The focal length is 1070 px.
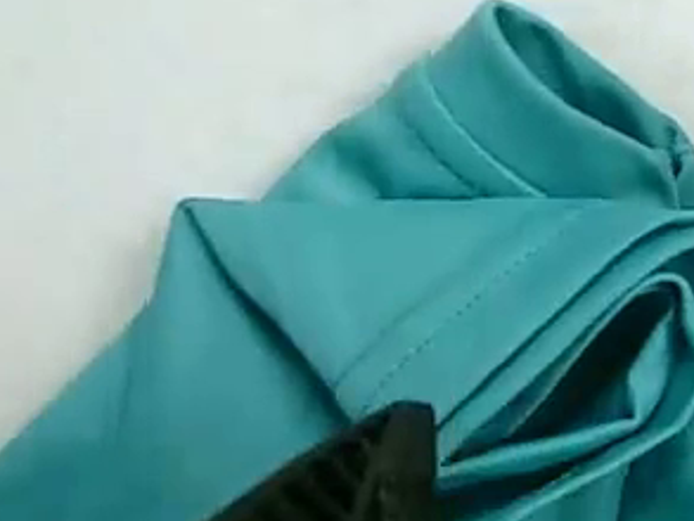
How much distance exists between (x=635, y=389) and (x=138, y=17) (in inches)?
5.57

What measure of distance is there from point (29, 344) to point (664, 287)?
14.7 cm

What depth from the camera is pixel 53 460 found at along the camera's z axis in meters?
0.240

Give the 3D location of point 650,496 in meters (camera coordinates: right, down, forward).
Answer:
(0.061, 0.048, 0.211)

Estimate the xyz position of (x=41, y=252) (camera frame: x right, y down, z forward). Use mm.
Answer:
(-70, -2, 259)

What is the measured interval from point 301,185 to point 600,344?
72 mm

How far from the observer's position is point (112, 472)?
0.763ft

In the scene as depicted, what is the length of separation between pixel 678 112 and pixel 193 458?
0.126m

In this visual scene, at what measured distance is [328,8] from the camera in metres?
0.245

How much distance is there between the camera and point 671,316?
0.197 meters

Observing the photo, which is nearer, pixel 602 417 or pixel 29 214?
pixel 602 417

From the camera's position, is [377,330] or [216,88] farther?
[216,88]

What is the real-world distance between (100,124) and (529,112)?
10.2 cm

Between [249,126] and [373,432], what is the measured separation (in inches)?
5.30

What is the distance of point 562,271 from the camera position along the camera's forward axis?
192 mm

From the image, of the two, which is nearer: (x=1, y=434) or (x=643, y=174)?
(x=643, y=174)

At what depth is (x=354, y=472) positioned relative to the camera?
119mm

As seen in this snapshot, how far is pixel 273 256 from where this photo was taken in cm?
20.9

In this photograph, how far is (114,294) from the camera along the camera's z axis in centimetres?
25.5

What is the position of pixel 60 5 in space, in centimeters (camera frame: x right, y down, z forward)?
(-6.5, -5.8, 25.8)

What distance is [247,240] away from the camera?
21.2cm
